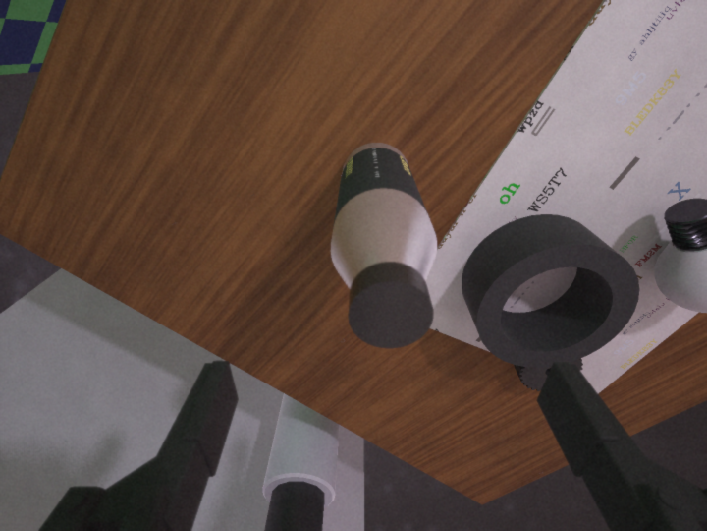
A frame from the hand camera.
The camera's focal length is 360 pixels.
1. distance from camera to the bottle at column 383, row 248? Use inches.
5.5 inches
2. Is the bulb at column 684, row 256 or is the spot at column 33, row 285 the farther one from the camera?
The spot at column 33, row 285
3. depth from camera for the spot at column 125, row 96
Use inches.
9.4 inches
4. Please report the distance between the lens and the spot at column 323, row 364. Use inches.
14.2 inches
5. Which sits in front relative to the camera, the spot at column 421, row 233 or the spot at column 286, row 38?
The spot at column 421, row 233
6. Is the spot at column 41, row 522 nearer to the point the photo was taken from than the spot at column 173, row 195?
Nope
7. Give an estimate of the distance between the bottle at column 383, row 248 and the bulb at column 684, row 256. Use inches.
9.4 inches
